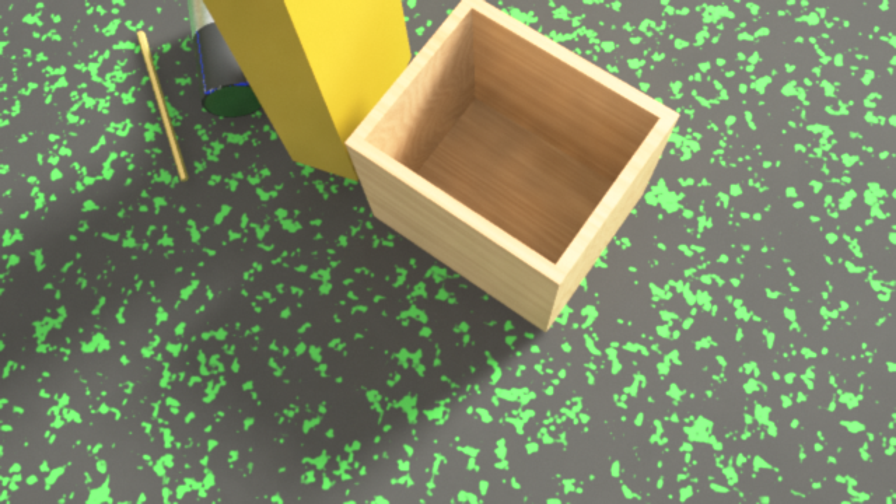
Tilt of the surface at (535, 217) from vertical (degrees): 90
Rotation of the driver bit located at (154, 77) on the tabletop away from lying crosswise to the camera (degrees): 69
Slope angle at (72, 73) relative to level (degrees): 0
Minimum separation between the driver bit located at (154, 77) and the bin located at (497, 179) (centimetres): 7.9
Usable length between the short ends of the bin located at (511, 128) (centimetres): 7.4
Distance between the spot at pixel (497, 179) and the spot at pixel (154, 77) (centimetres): 15.4
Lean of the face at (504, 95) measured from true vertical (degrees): 0
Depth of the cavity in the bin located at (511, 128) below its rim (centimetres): 6.2
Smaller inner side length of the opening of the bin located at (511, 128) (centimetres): 6.0
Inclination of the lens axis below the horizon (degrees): 72
